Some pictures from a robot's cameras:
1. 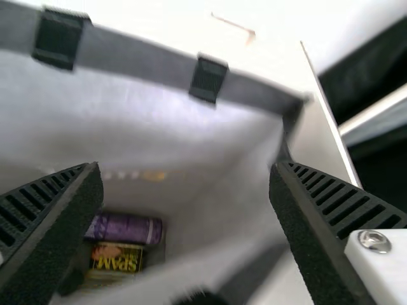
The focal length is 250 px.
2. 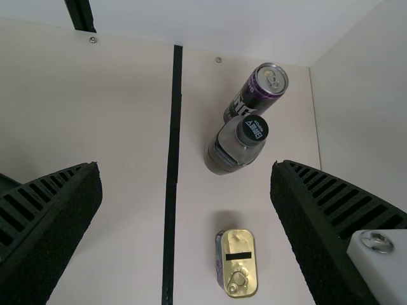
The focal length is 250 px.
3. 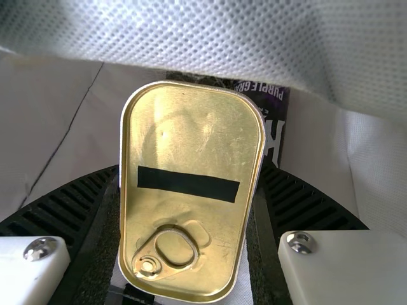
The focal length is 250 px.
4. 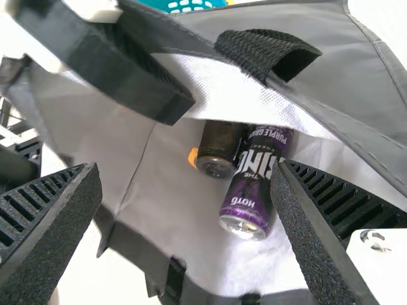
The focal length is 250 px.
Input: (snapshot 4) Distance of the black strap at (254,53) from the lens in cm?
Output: 11.3 cm
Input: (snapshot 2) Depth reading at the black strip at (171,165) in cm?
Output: 45.4 cm
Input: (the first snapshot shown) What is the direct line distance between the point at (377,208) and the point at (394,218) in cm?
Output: 0.5 cm
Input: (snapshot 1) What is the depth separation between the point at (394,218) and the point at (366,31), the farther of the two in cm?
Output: 32.6 cm
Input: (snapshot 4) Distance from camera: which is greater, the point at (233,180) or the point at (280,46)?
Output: The point at (233,180)
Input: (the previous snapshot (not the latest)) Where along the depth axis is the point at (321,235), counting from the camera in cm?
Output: 6.5 cm
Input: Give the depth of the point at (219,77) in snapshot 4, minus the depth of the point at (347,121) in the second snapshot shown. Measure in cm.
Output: -32.7 cm
